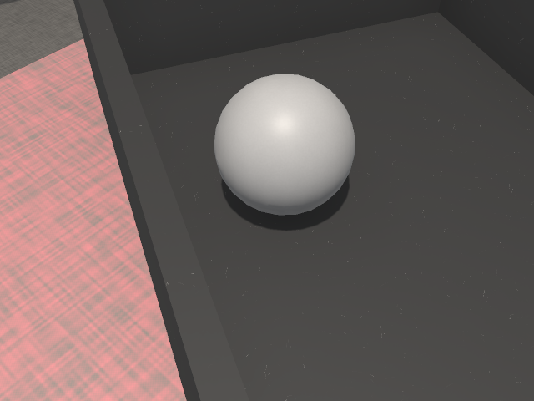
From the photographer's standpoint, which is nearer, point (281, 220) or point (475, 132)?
point (281, 220)

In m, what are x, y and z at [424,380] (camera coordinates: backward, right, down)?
(-0.229, 0.062, 0.071)

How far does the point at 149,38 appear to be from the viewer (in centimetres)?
35.9

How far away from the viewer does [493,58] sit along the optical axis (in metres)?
0.383

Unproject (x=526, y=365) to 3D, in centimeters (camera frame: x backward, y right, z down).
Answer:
(-23.3, 10.5, 6.7)

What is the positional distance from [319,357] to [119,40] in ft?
0.752

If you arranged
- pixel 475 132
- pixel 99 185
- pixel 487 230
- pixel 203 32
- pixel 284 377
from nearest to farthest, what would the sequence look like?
pixel 284 377 → pixel 487 230 → pixel 99 185 → pixel 475 132 → pixel 203 32

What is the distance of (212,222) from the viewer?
0.286 metres

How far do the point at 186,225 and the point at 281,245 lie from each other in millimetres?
48

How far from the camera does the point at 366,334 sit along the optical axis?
243mm

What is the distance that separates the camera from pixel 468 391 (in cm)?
22.6

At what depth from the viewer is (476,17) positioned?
1.272 ft

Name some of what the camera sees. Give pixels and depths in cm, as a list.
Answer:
- ball [284, 144]: 24.2 cm

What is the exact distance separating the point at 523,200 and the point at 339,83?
5.23 inches

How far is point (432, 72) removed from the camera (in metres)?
0.374

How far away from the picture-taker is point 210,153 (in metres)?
0.321

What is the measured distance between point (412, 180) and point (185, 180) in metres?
0.121
